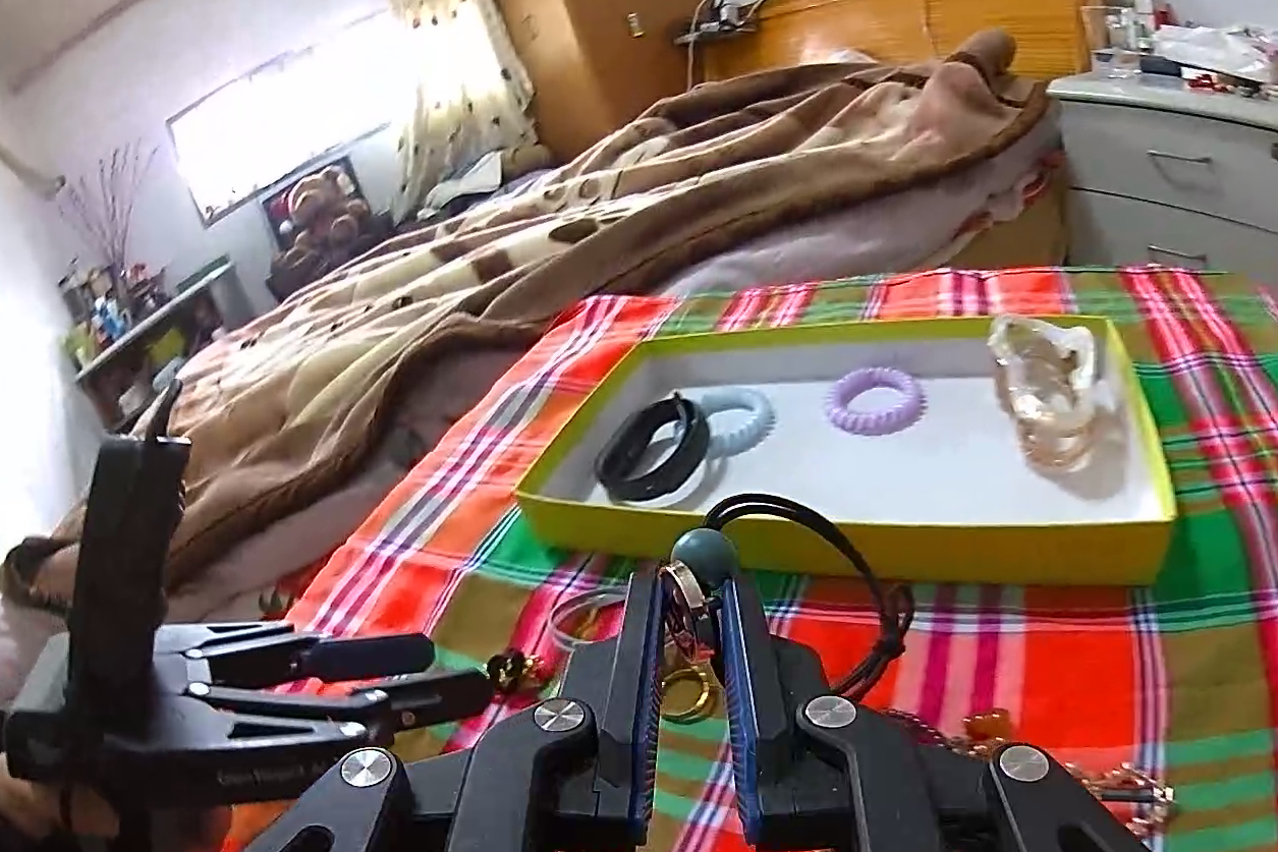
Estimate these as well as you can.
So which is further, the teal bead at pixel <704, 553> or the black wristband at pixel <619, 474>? The farther one is the black wristband.
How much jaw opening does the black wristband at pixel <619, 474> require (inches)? Close to 2.4 inches.
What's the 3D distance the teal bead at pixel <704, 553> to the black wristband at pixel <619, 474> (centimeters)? roughly 20.0 centimeters
